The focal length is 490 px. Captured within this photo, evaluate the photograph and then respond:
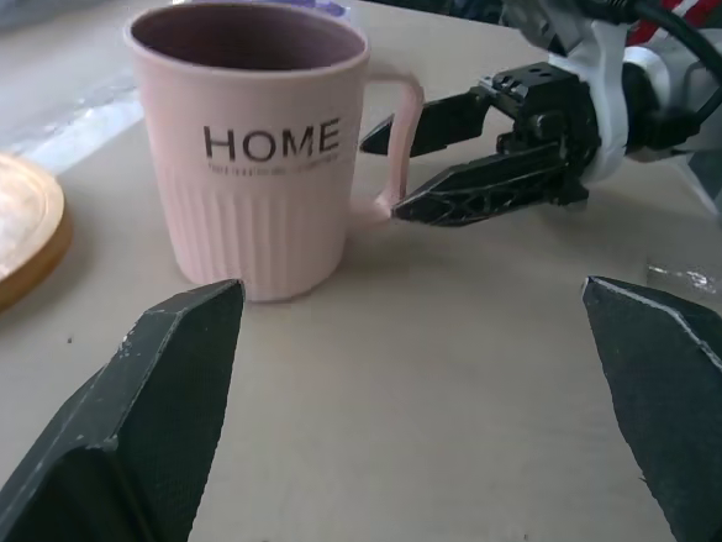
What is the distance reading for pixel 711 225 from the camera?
0.957 ft

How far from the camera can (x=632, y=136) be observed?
0.24 metres

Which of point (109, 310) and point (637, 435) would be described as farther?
point (109, 310)

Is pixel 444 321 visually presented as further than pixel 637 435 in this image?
Yes

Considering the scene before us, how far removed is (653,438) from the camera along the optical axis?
7.8 centimetres

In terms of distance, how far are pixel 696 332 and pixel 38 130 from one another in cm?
35.5

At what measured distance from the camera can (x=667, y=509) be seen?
7.3 cm

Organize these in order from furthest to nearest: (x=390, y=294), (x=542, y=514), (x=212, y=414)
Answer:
1. (x=390, y=294)
2. (x=542, y=514)
3. (x=212, y=414)

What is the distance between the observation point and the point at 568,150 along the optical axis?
226mm

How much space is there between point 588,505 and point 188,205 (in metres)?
0.18

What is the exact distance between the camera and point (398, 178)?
23.3 cm

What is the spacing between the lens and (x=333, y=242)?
0.21m

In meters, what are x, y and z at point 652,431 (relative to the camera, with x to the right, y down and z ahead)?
(0.048, 0.026, 0.078)

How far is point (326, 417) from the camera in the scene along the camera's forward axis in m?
0.18

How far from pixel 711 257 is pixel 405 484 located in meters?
0.22

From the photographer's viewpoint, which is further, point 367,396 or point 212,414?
point 367,396

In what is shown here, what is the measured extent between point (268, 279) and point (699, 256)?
236 mm

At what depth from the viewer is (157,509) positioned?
0.06 meters

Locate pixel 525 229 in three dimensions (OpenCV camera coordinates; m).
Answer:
(0.089, -0.023, 0.262)

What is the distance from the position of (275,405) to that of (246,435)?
15mm

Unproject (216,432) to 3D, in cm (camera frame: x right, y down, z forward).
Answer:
(-2.4, 2.7, 8.2)

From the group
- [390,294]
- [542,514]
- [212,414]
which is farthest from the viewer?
[390,294]

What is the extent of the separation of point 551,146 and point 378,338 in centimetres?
12.0
